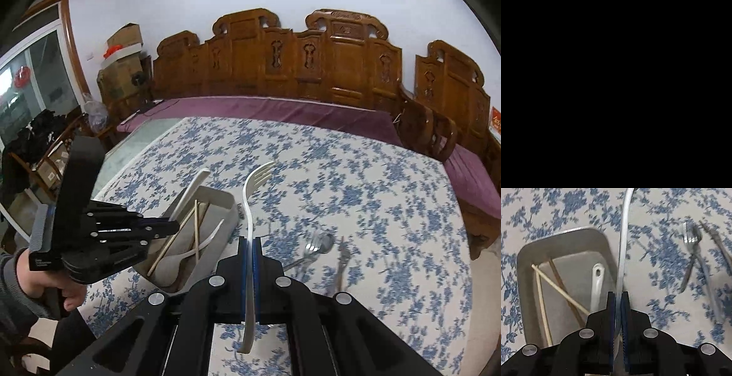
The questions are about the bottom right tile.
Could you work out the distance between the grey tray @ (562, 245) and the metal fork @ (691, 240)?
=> 0.219 m
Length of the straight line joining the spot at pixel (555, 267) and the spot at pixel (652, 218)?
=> 0.193 m
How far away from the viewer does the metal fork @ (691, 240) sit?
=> 0.300 m
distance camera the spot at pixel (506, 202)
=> 0.326 m
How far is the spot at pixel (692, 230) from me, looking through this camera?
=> 0.308 m
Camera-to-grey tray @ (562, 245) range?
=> 0.248 m
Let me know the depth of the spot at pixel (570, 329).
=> 0.231 m
